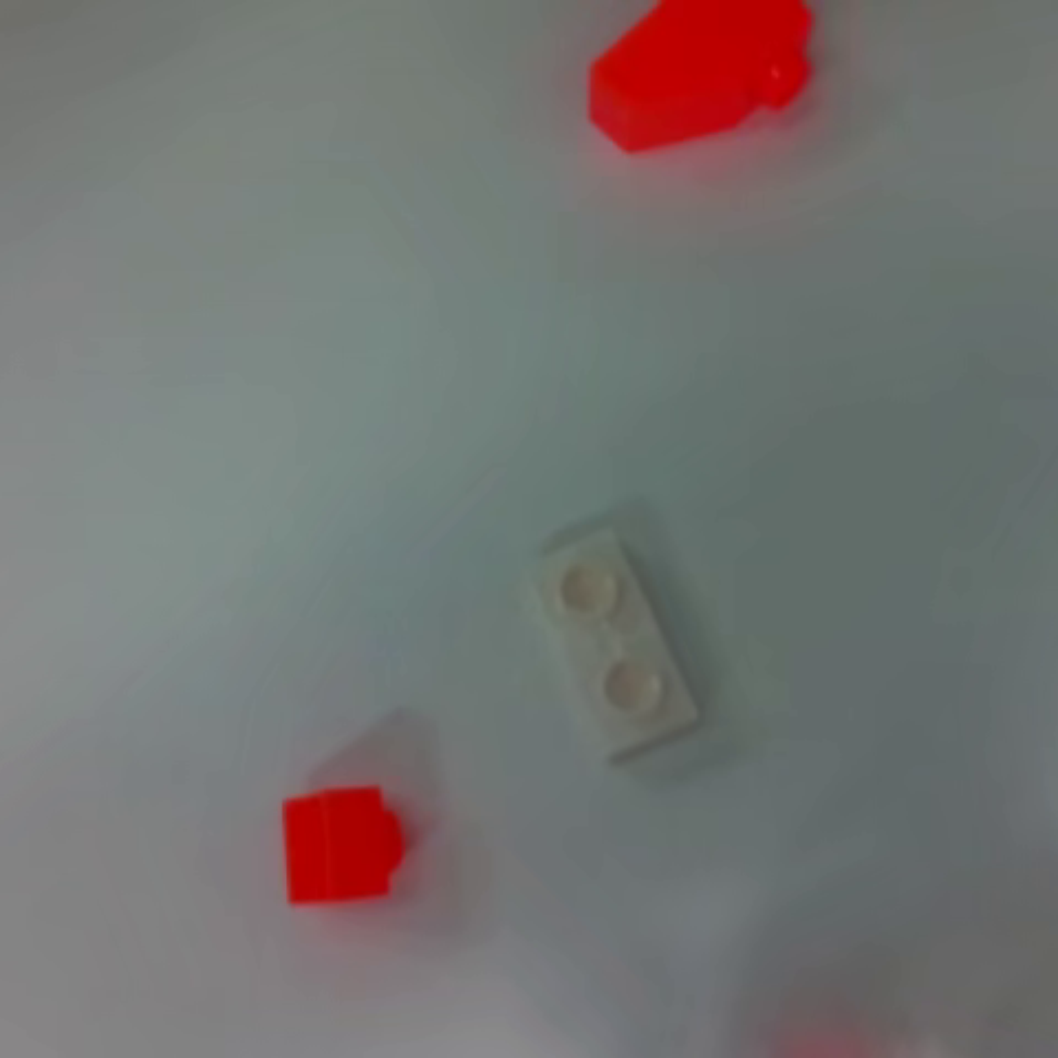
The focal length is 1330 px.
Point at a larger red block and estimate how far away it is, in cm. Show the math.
Location: (695, 69)
Endpoints: (589, 76), (810, 76)
Size in the image = 810 - 589 = 221 px
Physical size ≈ 3.6 cm
Distance from the camera = focal length × physical size / size in the image = 1330 × 3.6 / 221 = 21.7 cm
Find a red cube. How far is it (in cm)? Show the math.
Location: (344, 849)
Endpoints: (285, 849), (406, 840)
Size in the image = √((406 - 285)² + (849 - 840)²) = 121 px
Physical size ≈ 1.8 cm
Distance from the camera = focal length × physical size / size in the image = 1330 × 1.8 / 121 = 19.8 cm
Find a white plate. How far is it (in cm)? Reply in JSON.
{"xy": [620, 664], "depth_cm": 20.6}
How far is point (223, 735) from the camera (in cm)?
21.2
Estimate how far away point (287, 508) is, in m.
0.220
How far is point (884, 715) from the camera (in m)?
0.205
